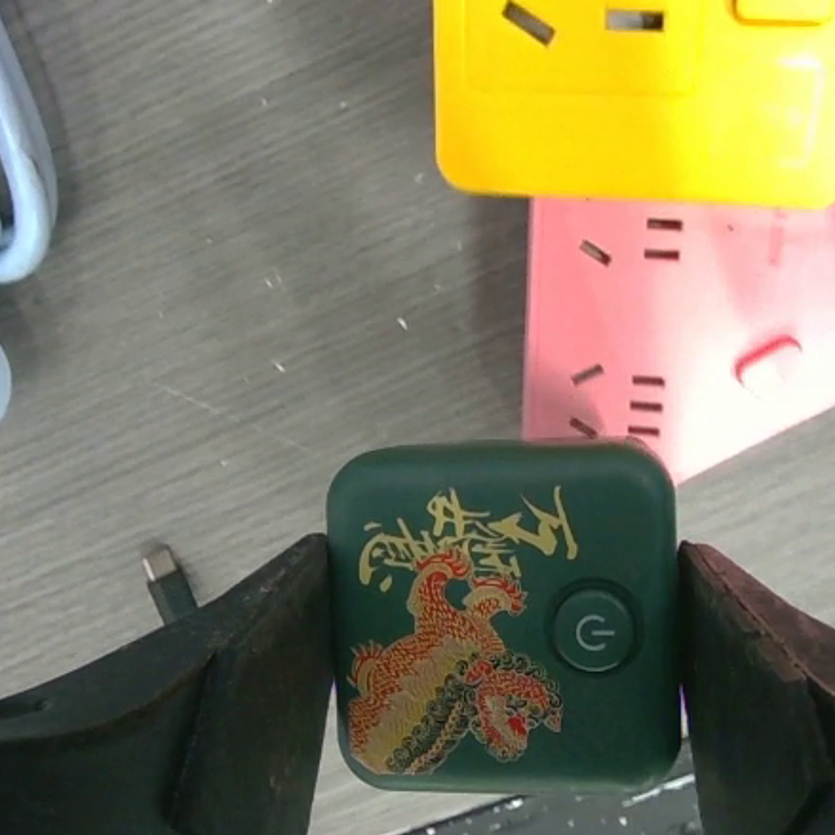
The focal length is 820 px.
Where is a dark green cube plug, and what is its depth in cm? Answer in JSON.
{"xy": [503, 541], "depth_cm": 12.6}
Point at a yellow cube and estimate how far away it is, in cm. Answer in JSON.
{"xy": [615, 99], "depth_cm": 10.9}
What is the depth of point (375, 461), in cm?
13.2
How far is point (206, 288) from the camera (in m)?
0.21
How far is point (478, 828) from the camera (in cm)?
29.8
